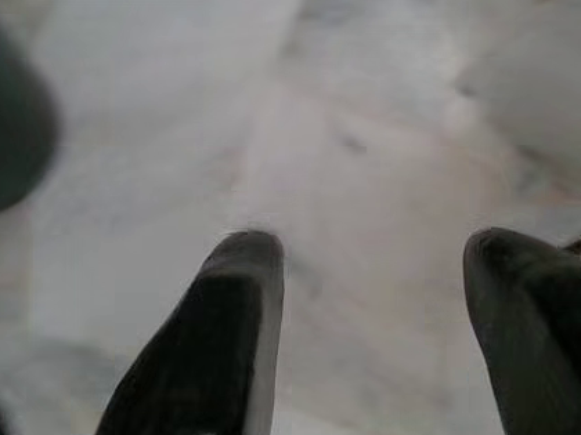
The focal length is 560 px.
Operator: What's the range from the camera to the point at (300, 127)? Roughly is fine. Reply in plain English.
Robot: The camera depth at the point at (300, 127) is 28 inches.
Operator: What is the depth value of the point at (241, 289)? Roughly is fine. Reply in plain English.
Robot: From the viewpoint of this photo, the point at (241, 289) is 3 inches away.
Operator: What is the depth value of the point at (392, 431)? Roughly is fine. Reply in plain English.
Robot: Along the camera's viewing axis, the point at (392, 431) is 27 inches out.
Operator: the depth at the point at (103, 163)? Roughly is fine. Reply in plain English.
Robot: Seen from the camera, the point at (103, 163) lies at a depth of 28 inches.
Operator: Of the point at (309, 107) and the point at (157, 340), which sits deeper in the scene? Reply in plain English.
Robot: Comparing the point at (157, 340) and the point at (309, 107), the more distant object is the point at (309, 107).
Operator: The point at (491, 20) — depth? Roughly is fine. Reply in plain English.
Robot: From where the picture was taken, the point at (491, 20) is about 32 inches away.
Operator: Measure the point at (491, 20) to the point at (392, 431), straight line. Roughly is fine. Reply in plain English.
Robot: The point at (491, 20) and the point at (392, 431) are 23 inches apart.
